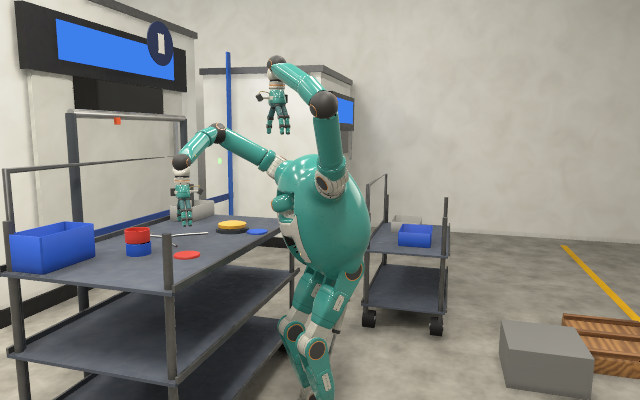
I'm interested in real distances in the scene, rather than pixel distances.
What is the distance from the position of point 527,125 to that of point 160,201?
4.47 meters

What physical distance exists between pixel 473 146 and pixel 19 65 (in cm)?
495.6

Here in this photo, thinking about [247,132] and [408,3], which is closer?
[247,132]

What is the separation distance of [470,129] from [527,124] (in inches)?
26.83

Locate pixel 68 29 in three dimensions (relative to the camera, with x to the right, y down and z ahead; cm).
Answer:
(-185.9, -126.0, 340.2)

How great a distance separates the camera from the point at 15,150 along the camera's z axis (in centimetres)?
314.0

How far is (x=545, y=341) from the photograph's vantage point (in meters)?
2.49

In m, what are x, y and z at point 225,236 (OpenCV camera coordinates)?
(-0.467, 0.180, 2.275)

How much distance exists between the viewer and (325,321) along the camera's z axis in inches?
76.47

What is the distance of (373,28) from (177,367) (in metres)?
5.46

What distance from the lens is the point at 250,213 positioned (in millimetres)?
5336

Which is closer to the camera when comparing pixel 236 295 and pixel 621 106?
pixel 236 295

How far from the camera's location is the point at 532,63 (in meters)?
5.67

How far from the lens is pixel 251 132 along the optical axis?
5190 millimetres

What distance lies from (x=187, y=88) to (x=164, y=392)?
3824mm

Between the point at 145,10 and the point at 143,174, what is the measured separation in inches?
149.98

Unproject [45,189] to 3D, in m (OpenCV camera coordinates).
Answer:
(-1.990, -0.076, 3.336)

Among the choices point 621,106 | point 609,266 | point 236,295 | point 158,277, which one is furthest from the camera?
point 621,106

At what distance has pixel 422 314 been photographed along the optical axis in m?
3.40

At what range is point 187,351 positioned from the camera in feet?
5.77

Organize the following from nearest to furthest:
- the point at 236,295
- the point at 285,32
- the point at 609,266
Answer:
the point at 236,295 → the point at 609,266 → the point at 285,32

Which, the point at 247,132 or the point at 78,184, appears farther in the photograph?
the point at 247,132

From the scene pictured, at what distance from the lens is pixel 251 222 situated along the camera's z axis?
2626 millimetres
